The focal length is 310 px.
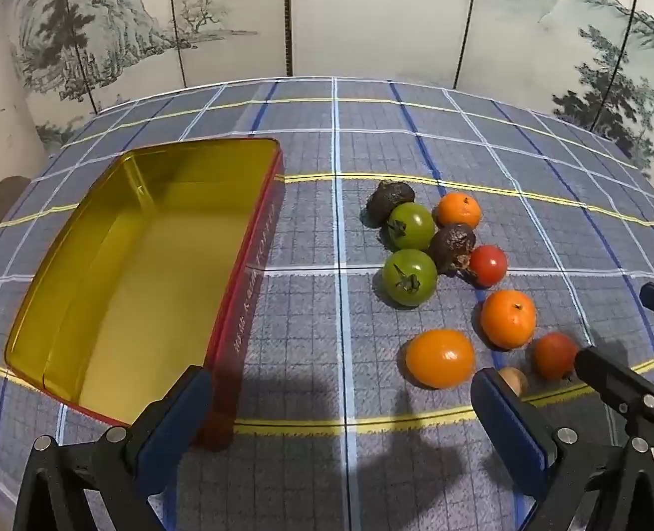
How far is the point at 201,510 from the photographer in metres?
0.118

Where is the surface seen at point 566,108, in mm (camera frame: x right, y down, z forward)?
(743, -510, 648)

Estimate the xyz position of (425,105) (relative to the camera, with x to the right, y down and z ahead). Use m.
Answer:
(0.156, -0.260, 0.427)

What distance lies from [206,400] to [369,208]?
0.187 metres

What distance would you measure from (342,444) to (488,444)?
87 millimetres

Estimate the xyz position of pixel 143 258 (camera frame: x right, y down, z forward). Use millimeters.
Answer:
(-157, -7, 228)

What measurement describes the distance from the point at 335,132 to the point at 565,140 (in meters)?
0.454

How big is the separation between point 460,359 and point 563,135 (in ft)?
1.909

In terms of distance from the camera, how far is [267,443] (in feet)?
0.482

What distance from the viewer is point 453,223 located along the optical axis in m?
0.200

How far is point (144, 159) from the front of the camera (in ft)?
0.845

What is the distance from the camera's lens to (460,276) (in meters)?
0.216

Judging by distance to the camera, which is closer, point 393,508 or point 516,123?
point 393,508

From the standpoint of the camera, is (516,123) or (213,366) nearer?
(213,366)

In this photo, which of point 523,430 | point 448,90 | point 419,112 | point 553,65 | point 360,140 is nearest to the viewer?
point 523,430

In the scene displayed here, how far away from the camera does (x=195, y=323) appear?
0.632ft

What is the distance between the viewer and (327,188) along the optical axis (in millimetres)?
279

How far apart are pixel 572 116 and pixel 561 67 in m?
0.170

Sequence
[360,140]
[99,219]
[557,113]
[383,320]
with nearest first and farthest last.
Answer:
[383,320], [99,219], [360,140], [557,113]

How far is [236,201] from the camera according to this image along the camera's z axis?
0.266 meters

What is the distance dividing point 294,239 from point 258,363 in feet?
0.337

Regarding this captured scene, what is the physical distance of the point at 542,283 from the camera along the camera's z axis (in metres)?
0.213

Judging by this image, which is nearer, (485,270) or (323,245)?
(485,270)
